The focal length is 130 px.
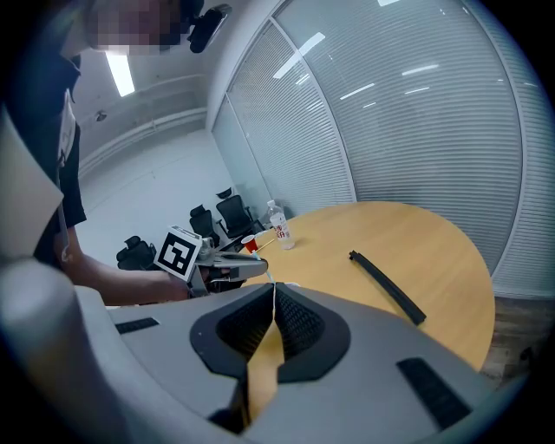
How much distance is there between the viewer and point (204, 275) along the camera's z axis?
0.196m

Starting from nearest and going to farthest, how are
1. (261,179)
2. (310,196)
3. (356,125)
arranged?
(356,125) → (310,196) → (261,179)

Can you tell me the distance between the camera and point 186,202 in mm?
2221

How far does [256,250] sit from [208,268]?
1.583ft

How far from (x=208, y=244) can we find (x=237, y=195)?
96.72 inches

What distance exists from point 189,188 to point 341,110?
2635 millimetres

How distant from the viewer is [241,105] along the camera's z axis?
3.948 feet

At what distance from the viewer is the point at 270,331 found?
262 mm

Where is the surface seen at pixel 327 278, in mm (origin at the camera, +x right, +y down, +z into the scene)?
(147, 169, 352)

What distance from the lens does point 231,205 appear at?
249.8cm

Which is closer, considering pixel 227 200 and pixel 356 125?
pixel 356 125

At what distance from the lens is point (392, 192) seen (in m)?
0.639

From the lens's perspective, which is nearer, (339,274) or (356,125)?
(339,274)

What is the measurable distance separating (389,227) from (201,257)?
0.604 m

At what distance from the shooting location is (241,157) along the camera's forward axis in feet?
5.899

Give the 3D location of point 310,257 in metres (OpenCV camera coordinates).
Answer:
(0.123, 0.135, 0.475)

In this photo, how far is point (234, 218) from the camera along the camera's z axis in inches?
98.35

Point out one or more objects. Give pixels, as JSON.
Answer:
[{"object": "straw", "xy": [270, 277]}]
